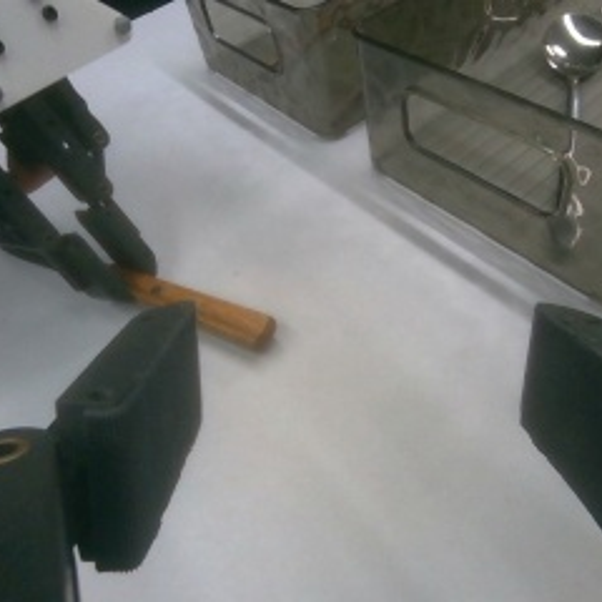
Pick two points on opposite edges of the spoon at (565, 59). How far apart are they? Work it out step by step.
True size ≈ 2.9 cm
Opposite edges: (546, 51), (594, 72)
Size in the image = √((594 − 546)² + (72 − 51)²) = 52 px
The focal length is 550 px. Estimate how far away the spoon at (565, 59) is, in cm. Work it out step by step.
Depth = focal length × true size ÷ size in the image = 550 × 2.9 ÷ 52 = 30.7 cm
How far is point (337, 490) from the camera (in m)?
0.195
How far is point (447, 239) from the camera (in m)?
0.258
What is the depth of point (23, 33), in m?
0.165
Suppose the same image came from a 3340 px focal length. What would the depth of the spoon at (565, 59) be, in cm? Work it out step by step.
Depth = focal length × true size ÷ size in the image = 3340 × 2.9 ÷ 52 = 186.3 cm
